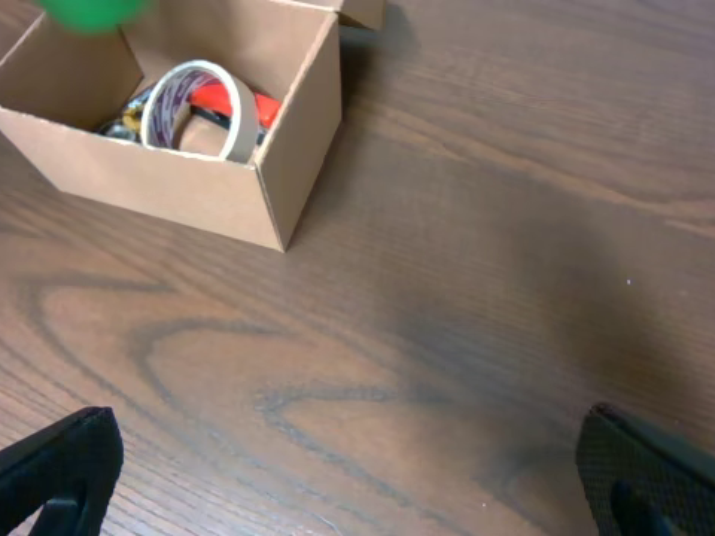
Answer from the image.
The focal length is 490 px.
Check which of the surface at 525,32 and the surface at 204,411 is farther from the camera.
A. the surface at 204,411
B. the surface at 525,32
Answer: B. the surface at 525,32
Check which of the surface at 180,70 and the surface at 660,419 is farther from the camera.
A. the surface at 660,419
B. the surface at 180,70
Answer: B. the surface at 180,70
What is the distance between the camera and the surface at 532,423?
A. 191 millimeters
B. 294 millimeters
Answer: B. 294 millimeters
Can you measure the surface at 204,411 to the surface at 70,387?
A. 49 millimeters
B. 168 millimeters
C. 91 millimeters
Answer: C. 91 millimeters
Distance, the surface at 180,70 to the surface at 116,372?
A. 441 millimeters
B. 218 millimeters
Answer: B. 218 millimeters
